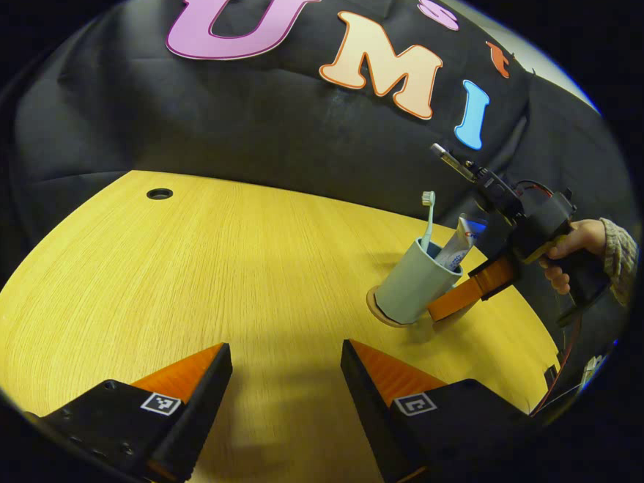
**Question:** Along the viewing direction, how far away is the round brown coaster at (x=379, y=313)?
**Answer:** Looks like 29.8 cm.

**Question:** Checking: how far is the pale green cup at (x=413, y=292) from the round brown coaster at (x=379, y=313)?
**Answer:** 5.9 cm or so.

**Question:** Depth order question: does the spot at (x=285, y=337) come after the pale green cup at (x=413, y=292) going away from the camera? (yes/no)
**Answer:** No.

**Question:** Work out how far the spot at (x=327, y=413) is from the camera's viewpoint.
**Answer:** Around 15.8 cm.

**Question:** Compute the norm of the vector from the spot at (x=285, y=337) to the spot at (x=244, y=147).
**Answer:** I get 43.6 cm.

**Question:** Report the depth value at the spot at (x=446, y=198).
**Answer:** 72.8 cm or so.

**Question:** In terms of distance from the camera, does the spot at (x=283, y=354) exceed the spot at (x=244, y=147)? (yes/no)
**Answer:** No.

**Question:** Compute the depth of the spot at (x=352, y=116) in camera coordinates.
**Answer:** It's roughly 47.1 cm from the lens.

